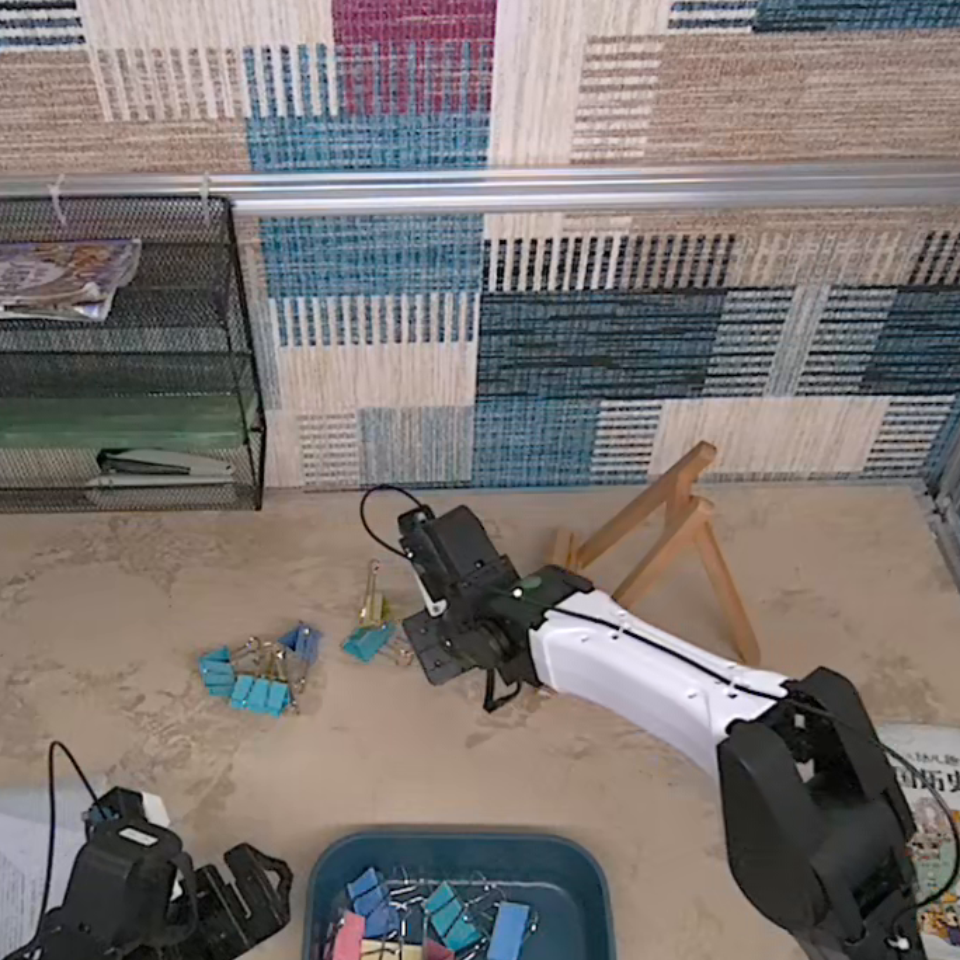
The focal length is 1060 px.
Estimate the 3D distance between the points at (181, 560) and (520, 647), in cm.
54.2
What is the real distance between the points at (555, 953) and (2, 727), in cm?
57.3
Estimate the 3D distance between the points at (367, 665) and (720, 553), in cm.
36.2
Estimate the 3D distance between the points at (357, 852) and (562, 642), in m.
0.30
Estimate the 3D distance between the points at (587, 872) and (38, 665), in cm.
58.5
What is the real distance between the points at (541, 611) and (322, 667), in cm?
39.1
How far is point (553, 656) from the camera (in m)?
0.72
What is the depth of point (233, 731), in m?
1.03
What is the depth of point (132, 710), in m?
1.05
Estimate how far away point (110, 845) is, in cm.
64.2
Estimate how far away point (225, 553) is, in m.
1.18
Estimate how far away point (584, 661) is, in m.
0.69
